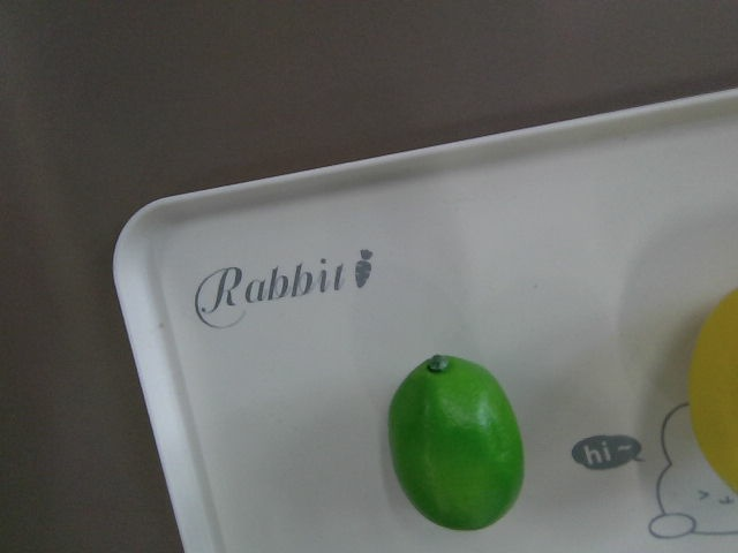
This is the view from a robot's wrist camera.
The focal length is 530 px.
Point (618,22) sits 21 cm from the camera.
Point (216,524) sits 26 cm from the camera.
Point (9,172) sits 25 cm from the camera.
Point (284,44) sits 23 cm from the camera.
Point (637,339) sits 22 cm from the camera.
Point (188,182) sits 24 cm from the camera.
